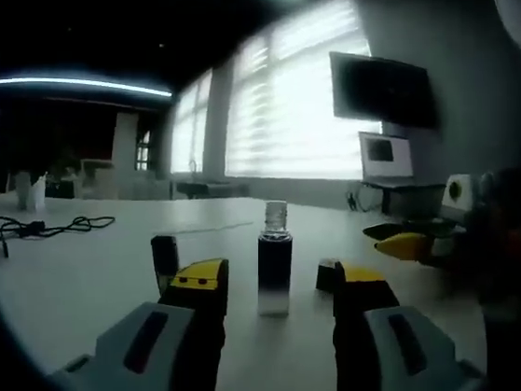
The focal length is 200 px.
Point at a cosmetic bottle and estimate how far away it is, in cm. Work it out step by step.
Location: (274, 259)
Endpoints: (258, 258), (291, 259)
Size in the image = √((291 - 258)² + (259 - 258)²) = 33 px
True size ≈ 2.9 cm
Depth = focal length · true size / size in the image = 200 · 2.9 / 33 = 17.6 cm
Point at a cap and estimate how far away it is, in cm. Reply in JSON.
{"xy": [327, 274], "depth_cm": 22.2}
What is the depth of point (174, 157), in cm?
385.3
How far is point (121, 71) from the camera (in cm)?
236.3
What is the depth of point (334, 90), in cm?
87.5
